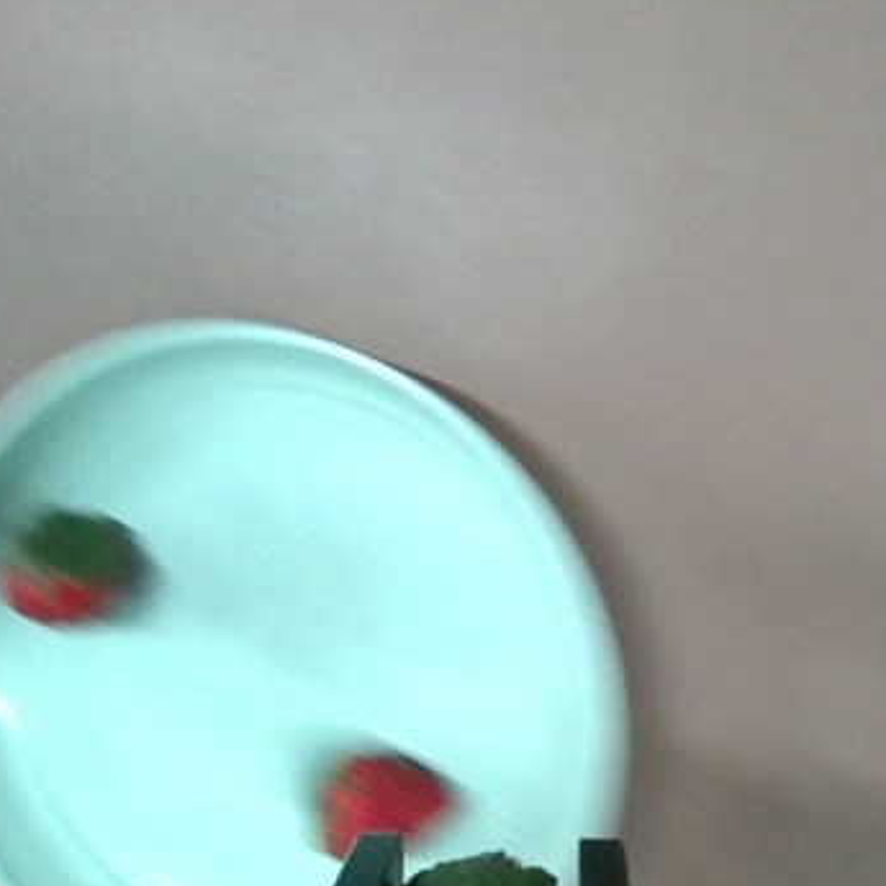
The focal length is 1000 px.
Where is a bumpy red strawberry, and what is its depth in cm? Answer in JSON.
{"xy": [70, 568], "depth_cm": 27.5}
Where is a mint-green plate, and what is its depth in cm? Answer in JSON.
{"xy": [368, 584], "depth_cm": 27.8}
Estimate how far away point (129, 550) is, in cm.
29.0
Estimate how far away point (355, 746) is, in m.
0.285
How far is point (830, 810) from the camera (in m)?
0.270
